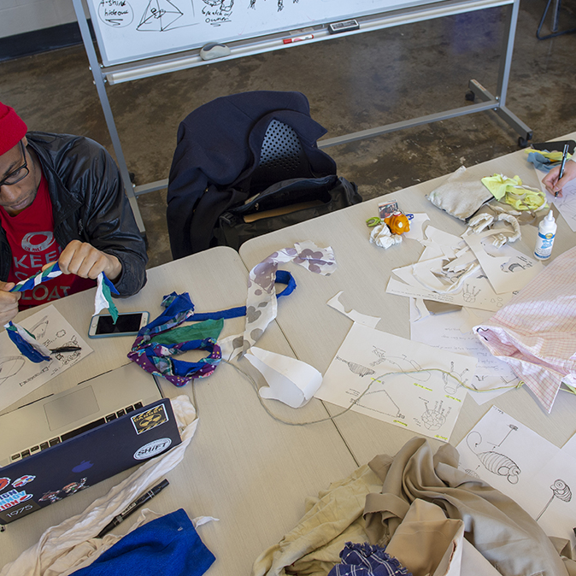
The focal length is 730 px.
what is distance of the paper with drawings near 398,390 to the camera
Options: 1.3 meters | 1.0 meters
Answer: 1.3 meters
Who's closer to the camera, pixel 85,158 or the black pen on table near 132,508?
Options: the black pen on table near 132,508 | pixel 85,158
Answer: the black pen on table near 132,508
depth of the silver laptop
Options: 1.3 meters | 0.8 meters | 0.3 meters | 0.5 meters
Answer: 1.3 meters
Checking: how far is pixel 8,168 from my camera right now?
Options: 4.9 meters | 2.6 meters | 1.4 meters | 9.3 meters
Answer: 1.4 meters
